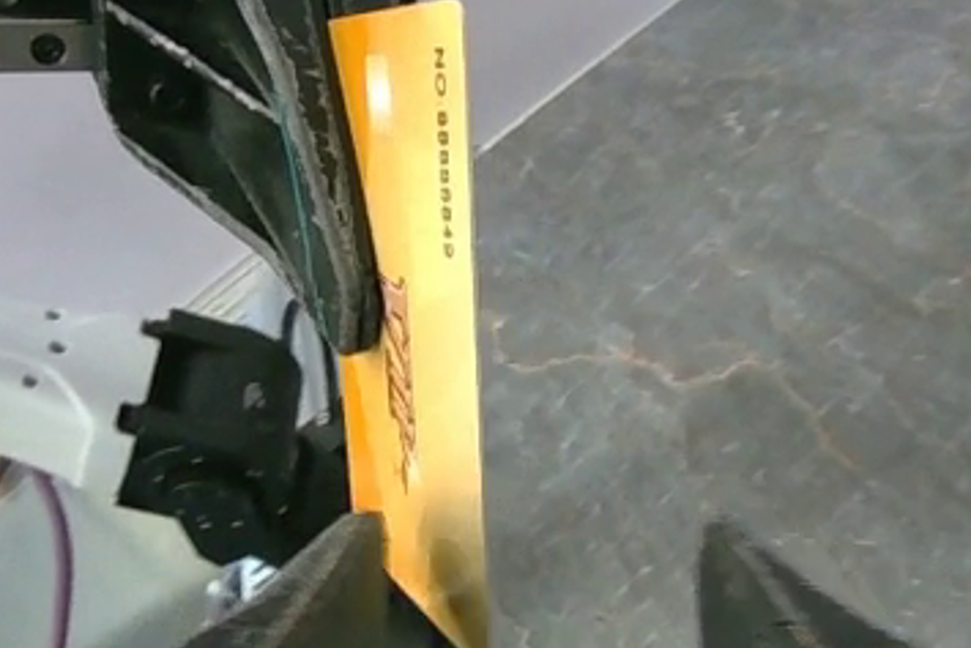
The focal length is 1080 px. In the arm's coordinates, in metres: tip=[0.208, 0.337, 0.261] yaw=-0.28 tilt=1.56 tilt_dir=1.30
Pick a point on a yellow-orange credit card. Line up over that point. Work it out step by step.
Yellow-orange credit card: at (403, 58)
Going straight down, the gripper lands at: (538, 537)
Gap right in the picture ≈ 0.012 m (measured in the arm's xy plane; from this camera angle, the point appears left of the landing spot)
Gap up in the picture ≈ 0.039 m
Picture right, in the arm's axes = (cos(yaw), sin(yaw)) = (cos(-0.28), sin(-0.28)) = (0.961, -0.276)
Picture up, in the arm's axes = (-sin(yaw), cos(yaw)) = (0.276, 0.961)
Move = gap right * picture right + gap up * picture up = 0.012 * (0.961, -0.276) + 0.039 * (0.276, 0.961) = (0.022, 0.034) m
Target = tip + move = (0.208, 0.337) + (0.022, 0.034) = (0.230, 0.371) m
Distance to move = sqrt(0.022^2 + 0.034^2) = 0.040 m
Lined up to begin with (within 0.02 m)? 0.040 >= 0.02, so no
